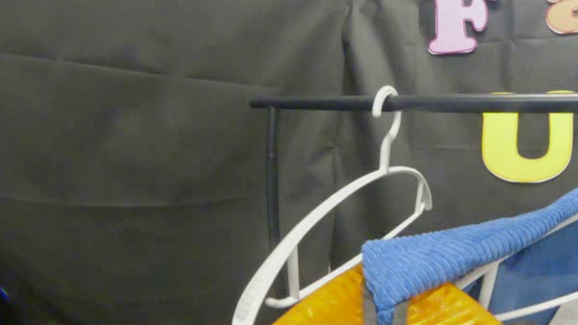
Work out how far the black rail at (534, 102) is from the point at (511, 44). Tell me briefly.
Around 83.4 cm.
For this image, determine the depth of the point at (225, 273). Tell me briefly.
Looks like 89.1 cm.
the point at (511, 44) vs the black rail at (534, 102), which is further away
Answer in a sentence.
It would be the point at (511, 44).
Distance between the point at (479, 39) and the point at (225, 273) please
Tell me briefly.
Straight line: 121.9 cm.
